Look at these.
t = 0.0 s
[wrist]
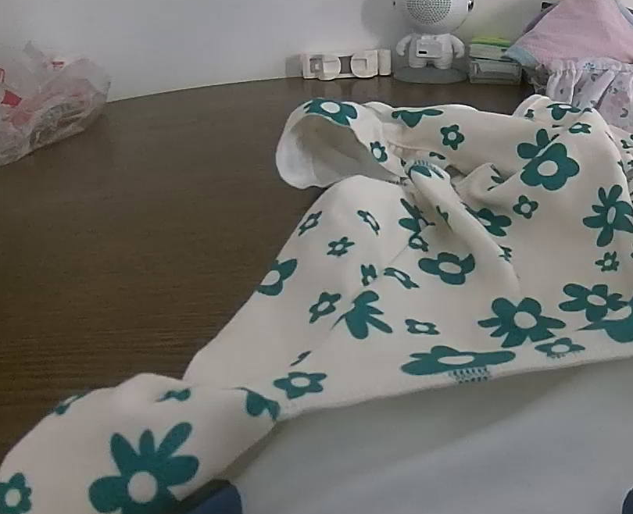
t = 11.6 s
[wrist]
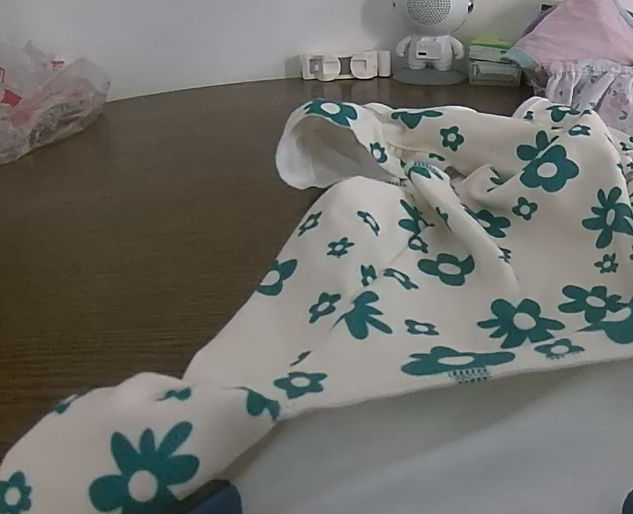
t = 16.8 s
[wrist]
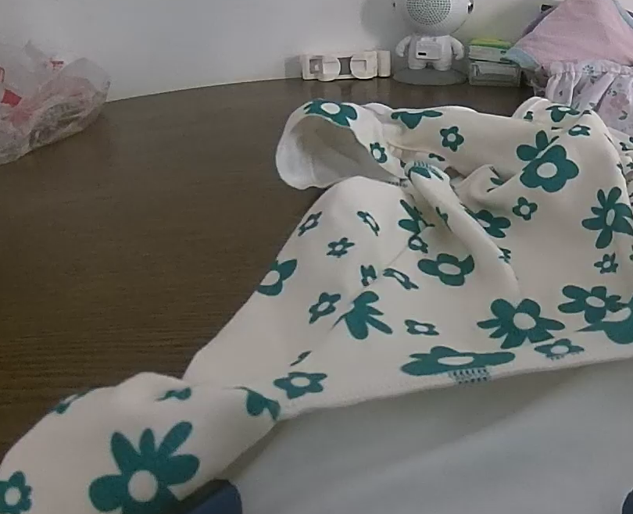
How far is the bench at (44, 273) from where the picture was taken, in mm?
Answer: 301 mm.
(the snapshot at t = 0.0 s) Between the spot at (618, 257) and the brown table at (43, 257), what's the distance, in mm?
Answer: 316 mm.
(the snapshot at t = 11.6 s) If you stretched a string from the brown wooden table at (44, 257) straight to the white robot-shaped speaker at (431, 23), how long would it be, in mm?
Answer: 472 mm.
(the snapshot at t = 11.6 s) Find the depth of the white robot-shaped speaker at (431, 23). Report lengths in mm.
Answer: 609 mm.
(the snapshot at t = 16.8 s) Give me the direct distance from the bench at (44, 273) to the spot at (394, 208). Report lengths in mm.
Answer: 189 mm.
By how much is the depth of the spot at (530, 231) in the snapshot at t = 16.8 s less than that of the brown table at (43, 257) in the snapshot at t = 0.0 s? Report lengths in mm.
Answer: 65 mm.
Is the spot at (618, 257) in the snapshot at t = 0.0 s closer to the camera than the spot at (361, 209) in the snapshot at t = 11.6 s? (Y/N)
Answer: Y.
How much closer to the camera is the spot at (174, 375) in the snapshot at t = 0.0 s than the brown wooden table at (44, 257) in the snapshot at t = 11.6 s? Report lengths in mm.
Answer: 110 mm.
